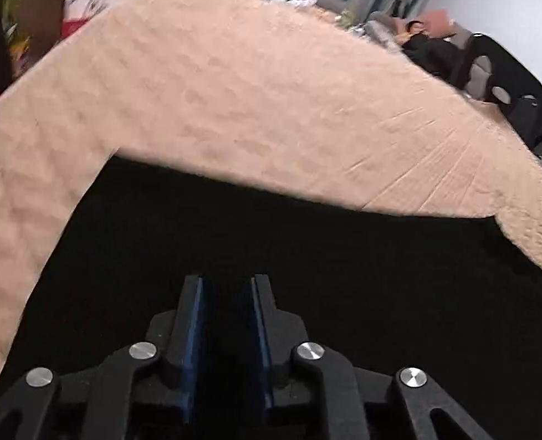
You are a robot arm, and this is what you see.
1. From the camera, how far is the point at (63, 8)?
I'd say 1.132 m.
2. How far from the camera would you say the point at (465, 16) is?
Roughly 2.781 m.
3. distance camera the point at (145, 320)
It's roughly 0.123 m from the lens.
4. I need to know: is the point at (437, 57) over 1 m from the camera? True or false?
true
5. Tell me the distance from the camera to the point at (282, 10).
That's 0.535 m.
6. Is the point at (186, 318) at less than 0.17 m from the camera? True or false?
true
